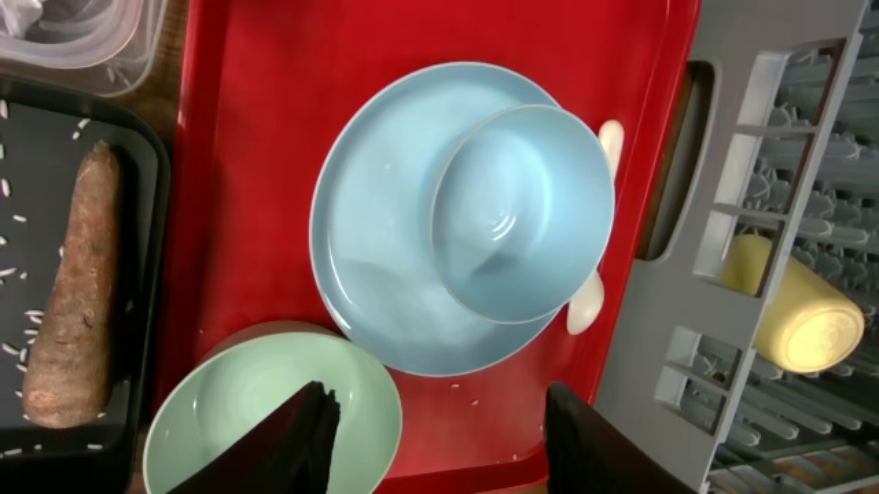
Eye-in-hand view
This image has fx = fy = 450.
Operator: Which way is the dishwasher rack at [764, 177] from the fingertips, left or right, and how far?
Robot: 8.3in right
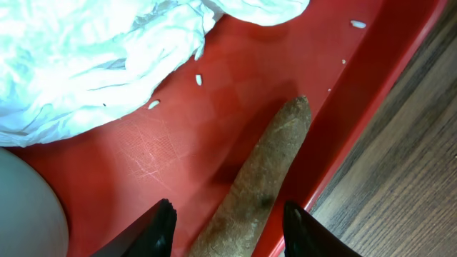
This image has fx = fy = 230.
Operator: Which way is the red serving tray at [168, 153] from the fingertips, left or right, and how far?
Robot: 1.1in left
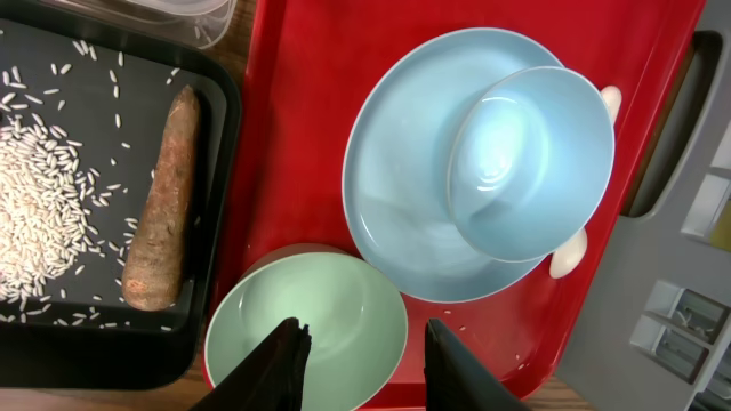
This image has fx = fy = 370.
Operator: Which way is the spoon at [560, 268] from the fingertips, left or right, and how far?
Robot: 6.4in right
